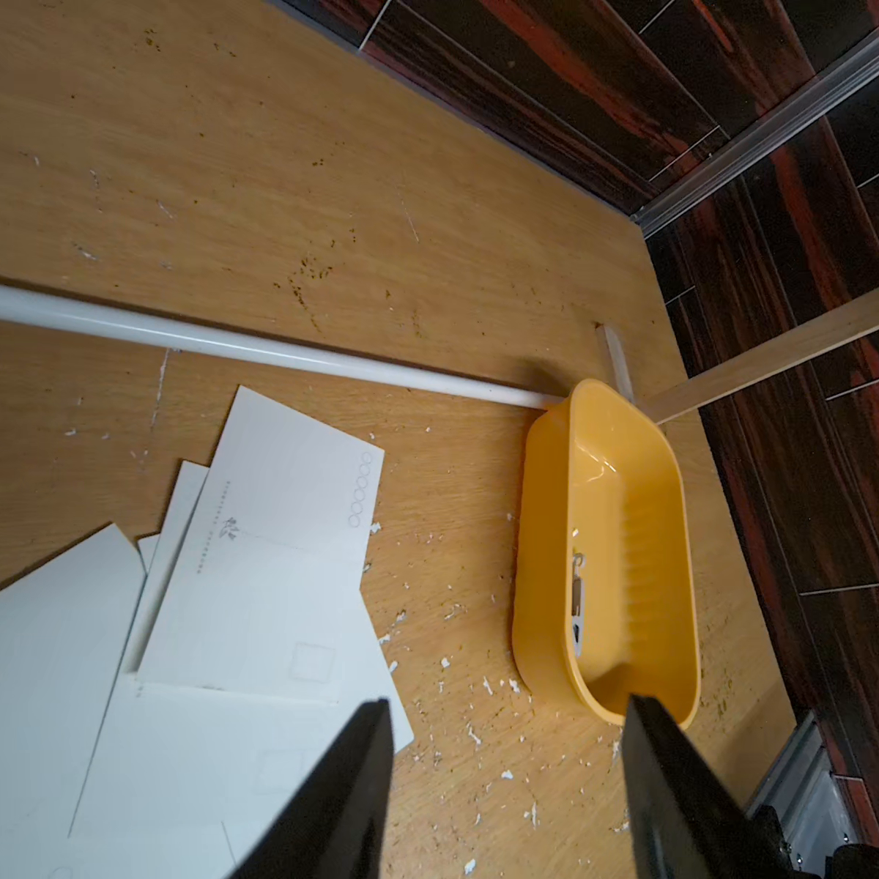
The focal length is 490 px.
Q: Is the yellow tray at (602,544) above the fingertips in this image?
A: Yes.
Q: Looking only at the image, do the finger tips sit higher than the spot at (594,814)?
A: Yes.
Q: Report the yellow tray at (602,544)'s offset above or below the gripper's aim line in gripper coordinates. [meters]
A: 0.194 meters down.
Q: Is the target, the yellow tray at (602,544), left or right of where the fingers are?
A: Right.
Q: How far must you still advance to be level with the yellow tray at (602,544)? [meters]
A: About 0.304 meters.
